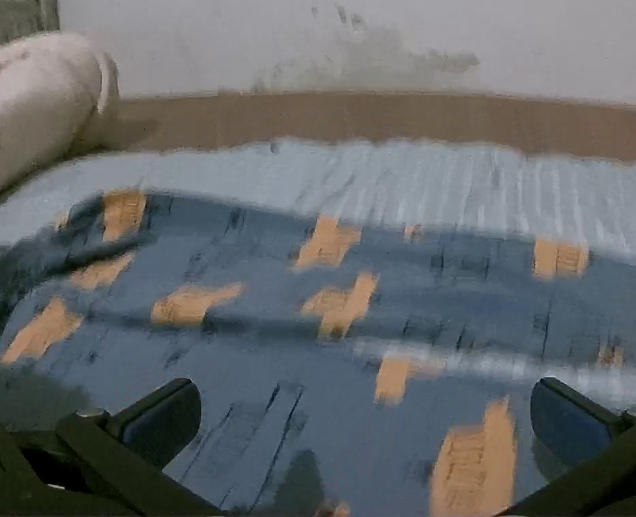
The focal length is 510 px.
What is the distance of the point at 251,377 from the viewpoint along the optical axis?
0.894 feet

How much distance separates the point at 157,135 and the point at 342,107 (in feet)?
1.445

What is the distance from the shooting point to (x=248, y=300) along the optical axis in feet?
1.167

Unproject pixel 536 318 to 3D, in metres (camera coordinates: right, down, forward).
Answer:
(0.132, 0.037, 0.289)

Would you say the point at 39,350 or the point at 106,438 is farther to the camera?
the point at 39,350

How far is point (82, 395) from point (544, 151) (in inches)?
31.63

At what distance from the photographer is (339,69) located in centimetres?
141.7

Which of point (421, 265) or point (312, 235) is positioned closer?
point (421, 265)

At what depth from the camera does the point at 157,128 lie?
3.852 feet

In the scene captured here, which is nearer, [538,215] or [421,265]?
[421,265]

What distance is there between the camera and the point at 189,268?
1.334 feet

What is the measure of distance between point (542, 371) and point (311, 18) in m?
1.360

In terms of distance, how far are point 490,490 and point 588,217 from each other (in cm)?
31.2

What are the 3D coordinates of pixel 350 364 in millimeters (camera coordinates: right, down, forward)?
(17, 58, 275)

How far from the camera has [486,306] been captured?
1.003 feet

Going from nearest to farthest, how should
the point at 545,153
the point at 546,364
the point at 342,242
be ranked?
the point at 546,364
the point at 342,242
the point at 545,153

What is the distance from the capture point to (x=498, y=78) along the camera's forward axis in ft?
4.174

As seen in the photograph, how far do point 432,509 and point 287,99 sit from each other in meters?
1.258

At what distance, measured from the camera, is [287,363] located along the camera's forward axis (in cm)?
28.0

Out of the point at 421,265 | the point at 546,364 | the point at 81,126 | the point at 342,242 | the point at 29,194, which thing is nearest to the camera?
the point at 546,364

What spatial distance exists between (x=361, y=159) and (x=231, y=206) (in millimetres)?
209

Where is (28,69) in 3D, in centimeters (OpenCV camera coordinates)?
(-54.1, -34.3, 78.6)

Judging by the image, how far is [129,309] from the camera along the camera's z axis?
33.5 centimetres
